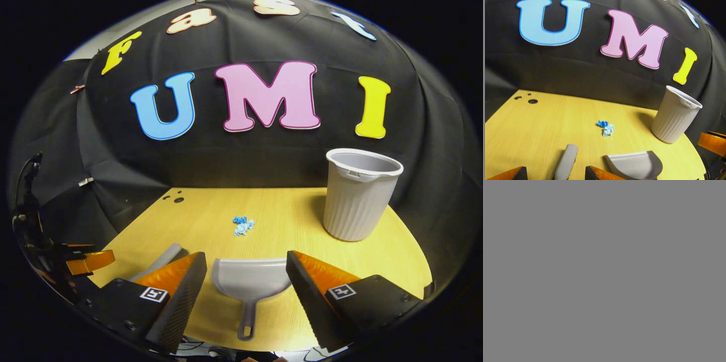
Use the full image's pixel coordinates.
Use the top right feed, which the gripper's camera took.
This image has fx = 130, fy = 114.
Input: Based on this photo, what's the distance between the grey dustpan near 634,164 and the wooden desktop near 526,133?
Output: 16.1 inches
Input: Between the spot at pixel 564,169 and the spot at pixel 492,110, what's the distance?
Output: 26.2 inches
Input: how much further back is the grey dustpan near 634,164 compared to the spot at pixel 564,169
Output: 5.8 inches
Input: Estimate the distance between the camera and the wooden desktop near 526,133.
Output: 13.4 inches
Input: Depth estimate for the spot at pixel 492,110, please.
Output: 20.1 inches
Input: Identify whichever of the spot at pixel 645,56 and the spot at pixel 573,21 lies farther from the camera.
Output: The spot at pixel 645,56
